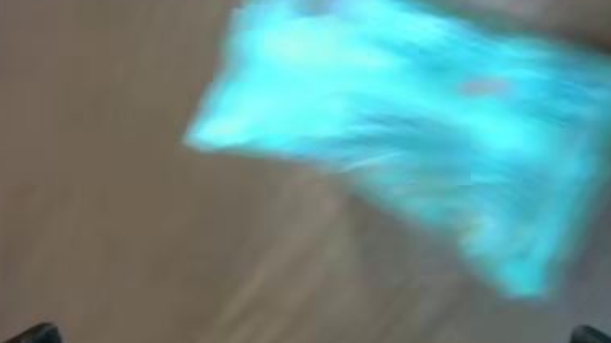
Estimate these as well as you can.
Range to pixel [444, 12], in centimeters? 17.0 cm from the camera.
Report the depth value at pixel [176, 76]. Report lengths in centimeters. The depth is 21.4 cm.
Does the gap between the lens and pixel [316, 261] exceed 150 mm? Yes.
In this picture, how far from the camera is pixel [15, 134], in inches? 10.1 in or so.
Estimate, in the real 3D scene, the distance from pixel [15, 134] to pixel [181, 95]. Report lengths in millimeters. Around 100 mm.
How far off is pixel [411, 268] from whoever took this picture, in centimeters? Maybe 19.6 cm.
